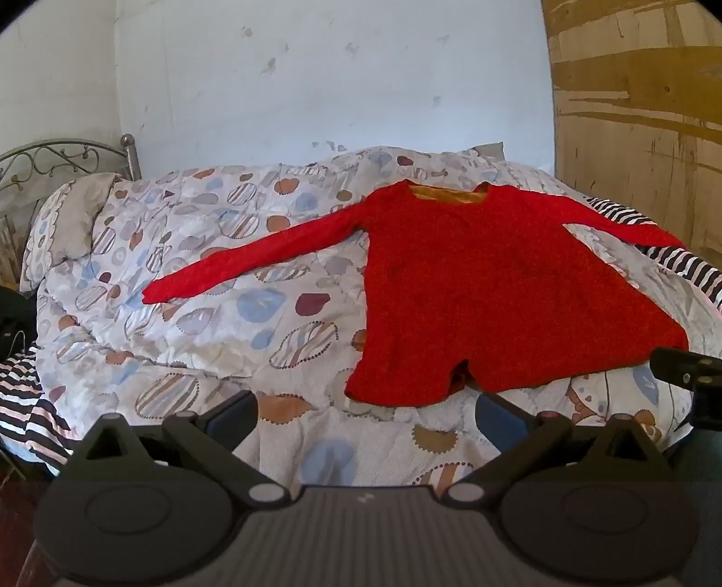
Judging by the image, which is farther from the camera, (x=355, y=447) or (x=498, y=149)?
(x=498, y=149)

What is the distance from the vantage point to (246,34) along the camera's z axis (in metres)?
1.28

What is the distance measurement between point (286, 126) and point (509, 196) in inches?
49.75

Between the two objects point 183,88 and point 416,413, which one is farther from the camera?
point 183,88

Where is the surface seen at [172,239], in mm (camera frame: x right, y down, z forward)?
(-392, -116, 625)

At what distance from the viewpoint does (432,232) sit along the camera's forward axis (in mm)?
537

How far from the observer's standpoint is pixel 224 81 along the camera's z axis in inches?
55.20

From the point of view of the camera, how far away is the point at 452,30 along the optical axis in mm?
1232

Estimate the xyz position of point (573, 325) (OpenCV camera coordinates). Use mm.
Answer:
(211, 30, 289)

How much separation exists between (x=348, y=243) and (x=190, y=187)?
0.55m

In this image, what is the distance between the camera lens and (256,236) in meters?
0.65

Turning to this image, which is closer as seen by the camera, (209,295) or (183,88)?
(209,295)

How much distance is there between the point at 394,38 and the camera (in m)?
1.28

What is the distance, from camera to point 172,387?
12.96 inches

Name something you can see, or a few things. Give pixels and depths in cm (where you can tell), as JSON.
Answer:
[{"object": "pillow", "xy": [74, 223]}, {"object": "patterned quilt", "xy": [220, 290], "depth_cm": 47.2}]

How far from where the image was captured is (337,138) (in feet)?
5.04

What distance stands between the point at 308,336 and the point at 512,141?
1.58 metres

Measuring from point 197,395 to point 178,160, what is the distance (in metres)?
1.76
